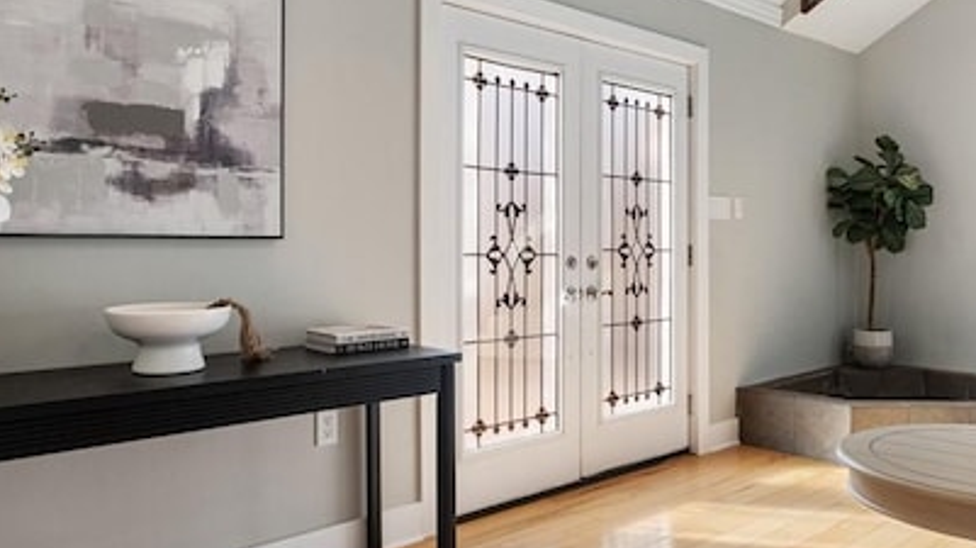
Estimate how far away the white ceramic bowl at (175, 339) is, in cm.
218.0
